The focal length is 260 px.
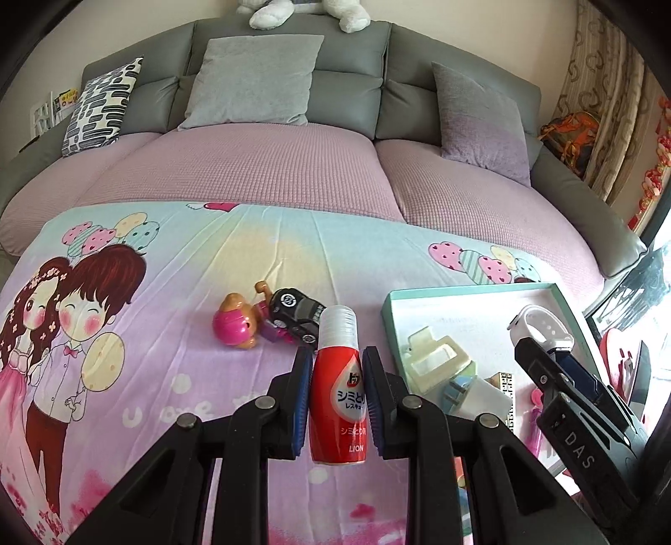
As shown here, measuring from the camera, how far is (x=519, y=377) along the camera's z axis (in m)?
0.217

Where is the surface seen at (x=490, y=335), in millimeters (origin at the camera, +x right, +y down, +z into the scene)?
(175, 52, 249)

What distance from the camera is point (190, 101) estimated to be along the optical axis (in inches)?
21.51

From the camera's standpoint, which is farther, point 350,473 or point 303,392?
point 350,473

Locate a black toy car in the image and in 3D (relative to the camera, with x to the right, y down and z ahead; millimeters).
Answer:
[296,315], at (-30, 20, 198)

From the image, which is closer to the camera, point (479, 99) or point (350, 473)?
point (350, 473)

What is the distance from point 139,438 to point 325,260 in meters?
0.265

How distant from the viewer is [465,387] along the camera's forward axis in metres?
0.176

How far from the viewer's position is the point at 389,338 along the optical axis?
0.762 feet

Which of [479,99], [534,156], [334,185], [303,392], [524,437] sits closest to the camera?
[303,392]

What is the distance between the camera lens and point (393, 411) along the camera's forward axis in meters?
0.074

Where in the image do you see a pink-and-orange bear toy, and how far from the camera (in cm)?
(235, 325), 19.0 cm

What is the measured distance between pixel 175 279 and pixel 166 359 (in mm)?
94

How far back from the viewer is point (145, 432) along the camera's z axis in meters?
0.144

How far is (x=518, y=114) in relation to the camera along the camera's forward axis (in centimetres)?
63.8

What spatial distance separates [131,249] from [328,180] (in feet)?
1.135

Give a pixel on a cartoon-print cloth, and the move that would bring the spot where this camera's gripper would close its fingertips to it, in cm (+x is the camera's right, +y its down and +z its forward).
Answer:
(168, 356), offset (-14.9, 2.6, 6.0)

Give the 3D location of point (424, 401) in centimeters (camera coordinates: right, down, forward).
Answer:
(3.0, 3.7, 7.6)

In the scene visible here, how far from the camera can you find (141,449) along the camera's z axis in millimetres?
133

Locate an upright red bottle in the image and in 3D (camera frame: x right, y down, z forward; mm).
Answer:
(339, 390), at (2, 41, 98)

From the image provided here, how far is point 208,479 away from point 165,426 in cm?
14.9
